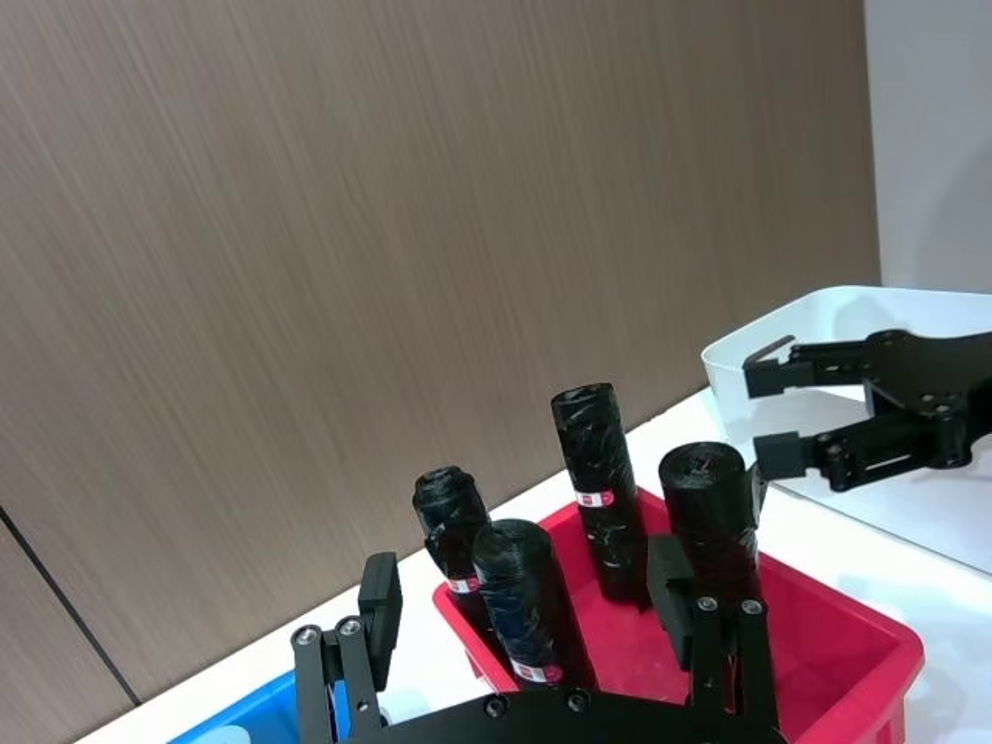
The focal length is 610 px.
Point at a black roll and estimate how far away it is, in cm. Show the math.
Location: (518, 569)
Edges: (492, 621), (568, 596)
Size in the image = √((568 − 492)² + (621 − 596)²) = 80 px
Physical size ≈ 4.1 cm
Distance = focal length × physical size ÷ size in the image = 610 × 4.1 ÷ 80 = 31.3 cm
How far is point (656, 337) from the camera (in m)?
0.696
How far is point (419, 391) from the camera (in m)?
0.579
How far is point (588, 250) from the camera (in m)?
0.633
